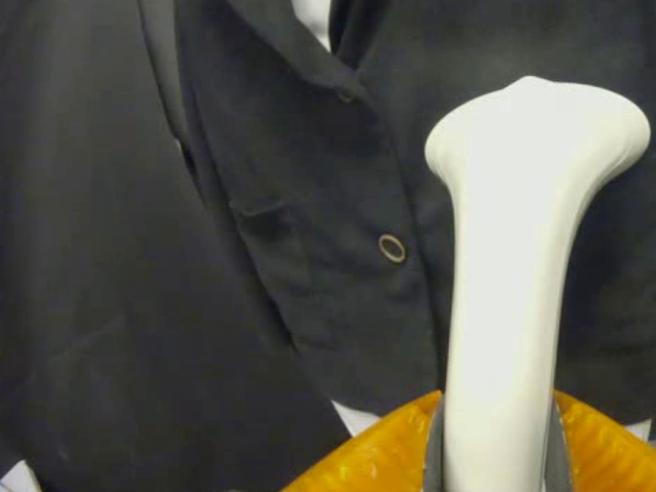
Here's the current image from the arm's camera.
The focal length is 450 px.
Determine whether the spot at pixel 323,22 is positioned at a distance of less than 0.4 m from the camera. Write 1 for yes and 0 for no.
1
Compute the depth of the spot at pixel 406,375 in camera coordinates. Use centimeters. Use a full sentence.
The distance between the lens and the spot at pixel 406,375 is 34.1 cm.
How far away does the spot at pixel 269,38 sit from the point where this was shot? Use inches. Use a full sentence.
The z-distance from the camera to the spot at pixel 269,38 is 10.5 in.
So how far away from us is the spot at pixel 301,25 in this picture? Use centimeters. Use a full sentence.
The camera sees the spot at pixel 301,25 at a depth of 26.9 cm.
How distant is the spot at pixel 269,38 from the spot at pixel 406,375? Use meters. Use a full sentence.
In the real scene, the spot at pixel 406,375 and the spot at pixel 269,38 are separated by 0.300 m, point to point.
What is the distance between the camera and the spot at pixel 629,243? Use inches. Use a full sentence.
The spot at pixel 629,243 sits 8.4 in from the camera.
